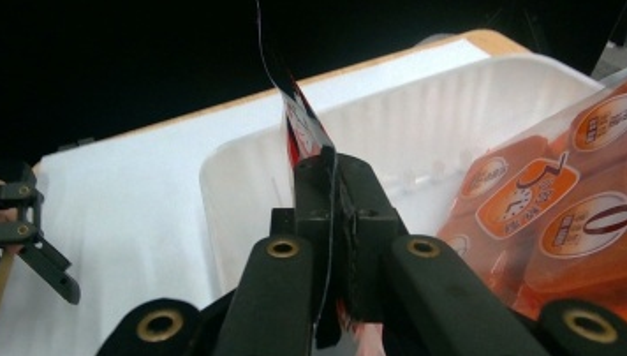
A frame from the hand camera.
What distance is pixel (162, 281) from the camera at? Roughly 276 mm
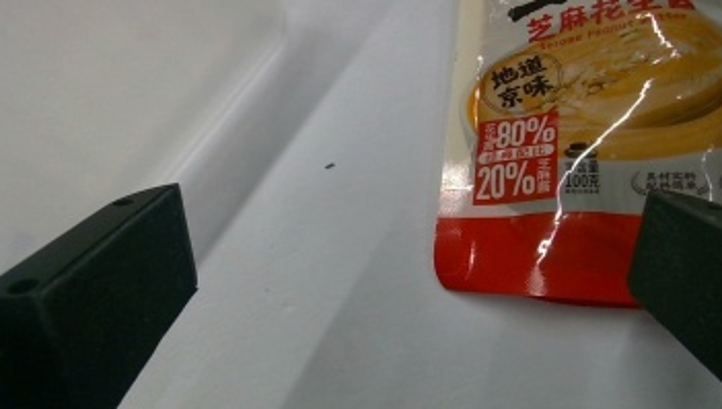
What distance is pixel (251, 163) from the camera at? Roughly 171 mm
